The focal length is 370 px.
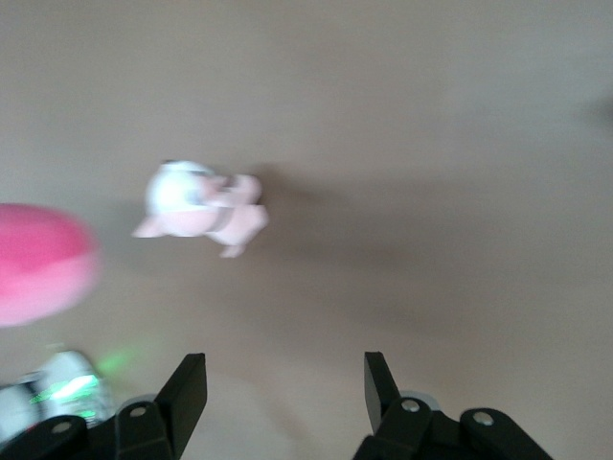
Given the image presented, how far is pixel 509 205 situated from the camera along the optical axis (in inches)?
18.93

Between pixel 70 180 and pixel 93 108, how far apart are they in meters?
0.201

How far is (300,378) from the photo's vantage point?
27.99 inches

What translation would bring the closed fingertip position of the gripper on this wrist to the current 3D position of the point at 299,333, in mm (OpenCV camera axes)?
(-7, 128, 521)

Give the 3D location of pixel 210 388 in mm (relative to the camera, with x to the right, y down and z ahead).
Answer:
(-224, 356, 836)

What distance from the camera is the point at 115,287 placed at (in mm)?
900

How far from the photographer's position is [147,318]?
2.861ft

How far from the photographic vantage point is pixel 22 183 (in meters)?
0.967

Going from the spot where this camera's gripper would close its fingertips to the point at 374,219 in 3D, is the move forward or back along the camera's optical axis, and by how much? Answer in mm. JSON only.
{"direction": "forward", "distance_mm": 403}

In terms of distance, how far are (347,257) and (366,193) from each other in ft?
0.364

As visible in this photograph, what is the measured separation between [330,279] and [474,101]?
13.41 inches

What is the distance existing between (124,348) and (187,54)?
0.731m

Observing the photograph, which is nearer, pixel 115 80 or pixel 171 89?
pixel 171 89

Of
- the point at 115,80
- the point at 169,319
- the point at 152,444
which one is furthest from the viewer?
the point at 169,319

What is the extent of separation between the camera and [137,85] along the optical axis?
0.709 m

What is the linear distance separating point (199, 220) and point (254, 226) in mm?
125

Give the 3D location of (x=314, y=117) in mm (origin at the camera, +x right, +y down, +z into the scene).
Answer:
(9, -175, 567)

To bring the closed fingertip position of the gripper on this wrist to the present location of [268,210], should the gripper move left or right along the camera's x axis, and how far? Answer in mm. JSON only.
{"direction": "left", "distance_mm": 59}

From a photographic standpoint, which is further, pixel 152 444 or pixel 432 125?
pixel 432 125

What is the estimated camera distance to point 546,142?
44.6cm

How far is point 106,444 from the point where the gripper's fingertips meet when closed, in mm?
76

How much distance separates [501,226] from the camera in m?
0.492

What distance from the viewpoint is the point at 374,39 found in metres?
0.502

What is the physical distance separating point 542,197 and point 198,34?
58.3cm

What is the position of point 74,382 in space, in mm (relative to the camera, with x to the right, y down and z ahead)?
(-632, 408, 989)

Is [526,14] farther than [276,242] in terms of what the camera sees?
No

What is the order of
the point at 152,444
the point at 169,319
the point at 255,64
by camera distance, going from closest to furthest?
1. the point at 152,444
2. the point at 255,64
3. the point at 169,319
